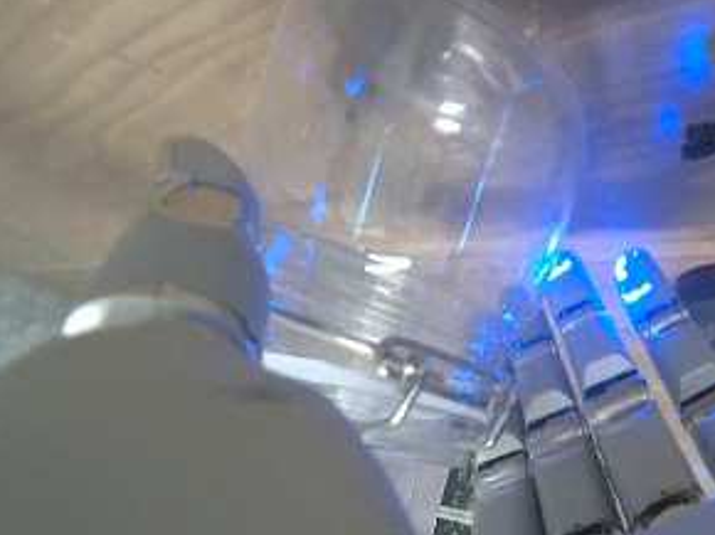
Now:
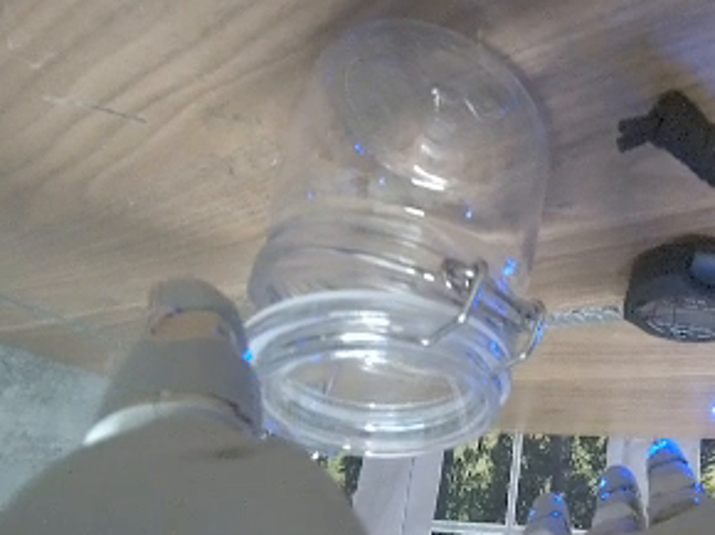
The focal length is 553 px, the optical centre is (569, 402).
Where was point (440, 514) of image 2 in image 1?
[446, 500]
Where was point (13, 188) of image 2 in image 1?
[29, 129]
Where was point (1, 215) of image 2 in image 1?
[19, 156]
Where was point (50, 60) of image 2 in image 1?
out of view
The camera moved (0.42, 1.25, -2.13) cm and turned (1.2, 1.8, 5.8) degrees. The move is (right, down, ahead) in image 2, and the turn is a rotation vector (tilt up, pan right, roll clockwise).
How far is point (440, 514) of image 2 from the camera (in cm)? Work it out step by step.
In image 1: (446, 500)
Lens distortion: small, but non-square pixels can throw off triangulation
Depth ≈ 67.2 cm
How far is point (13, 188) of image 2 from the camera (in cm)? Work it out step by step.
In image 1: (29, 129)
Lens distortion: small, but non-square pixels can throw off triangulation
Depth ≈ 28.3 cm
